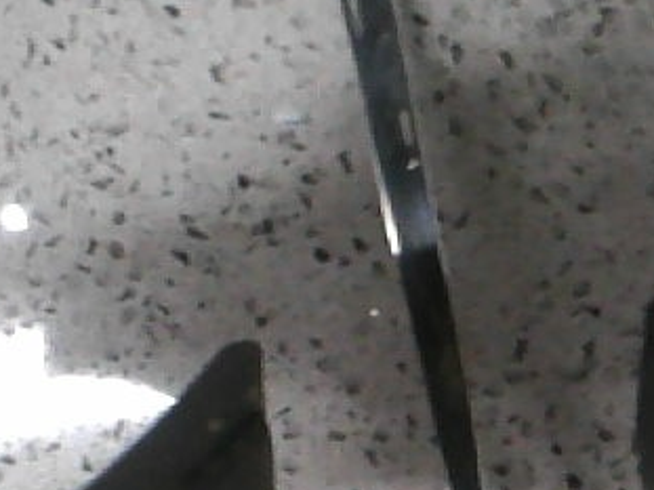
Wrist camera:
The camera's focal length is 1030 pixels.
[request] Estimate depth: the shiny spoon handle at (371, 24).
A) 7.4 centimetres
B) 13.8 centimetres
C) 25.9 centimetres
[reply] B)
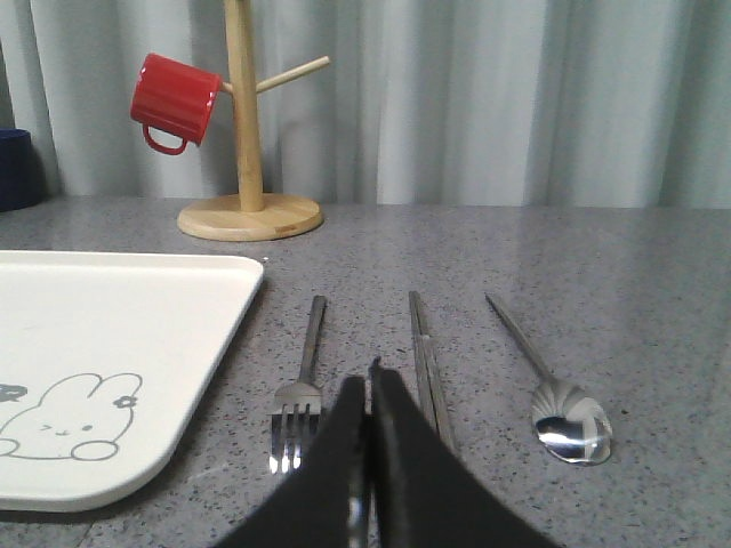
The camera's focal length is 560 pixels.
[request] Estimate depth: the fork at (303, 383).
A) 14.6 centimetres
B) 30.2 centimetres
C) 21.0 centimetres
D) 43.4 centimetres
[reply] B)
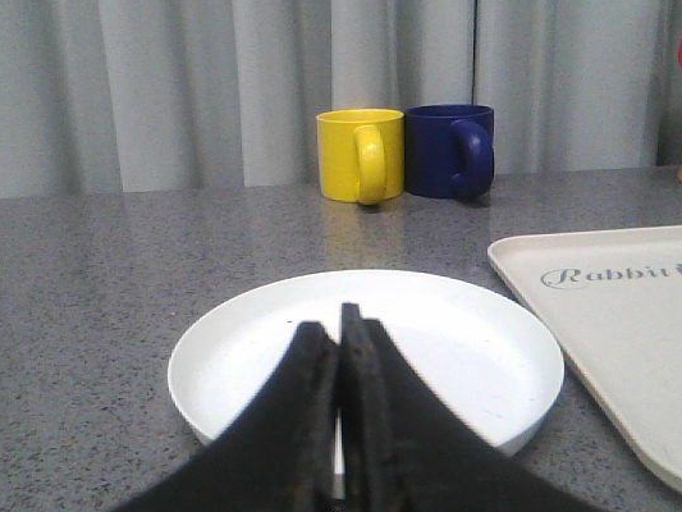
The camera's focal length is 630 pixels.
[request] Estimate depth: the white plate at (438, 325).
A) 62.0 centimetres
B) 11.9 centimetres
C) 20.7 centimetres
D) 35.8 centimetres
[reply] D)
